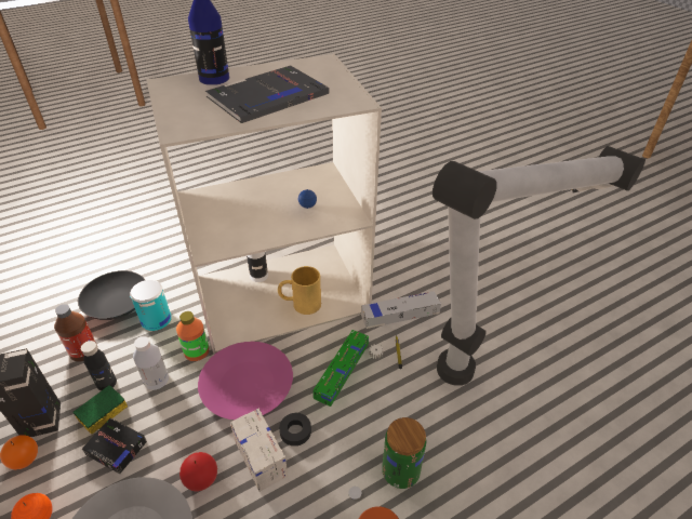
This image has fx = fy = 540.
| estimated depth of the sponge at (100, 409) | 1.14 metres |
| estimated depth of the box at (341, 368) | 1.21 metres |
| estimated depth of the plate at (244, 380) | 1.22 metres |
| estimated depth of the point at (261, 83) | 1.05 metres |
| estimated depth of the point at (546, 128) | 2.09 metres |
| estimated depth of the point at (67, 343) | 1.22 metres |
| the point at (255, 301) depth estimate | 1.40 metres |
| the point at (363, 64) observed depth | 2.53 metres |
